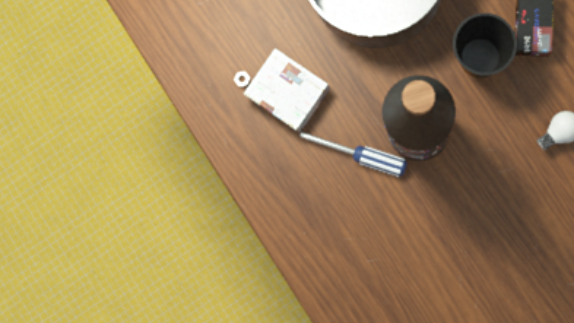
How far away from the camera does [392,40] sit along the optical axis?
117.0 cm

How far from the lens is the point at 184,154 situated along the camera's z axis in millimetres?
2019

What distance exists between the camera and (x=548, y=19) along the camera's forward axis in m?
1.160

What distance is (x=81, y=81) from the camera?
6.755 ft

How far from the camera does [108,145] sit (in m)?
2.041

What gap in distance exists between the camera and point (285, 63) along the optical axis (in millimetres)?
1198
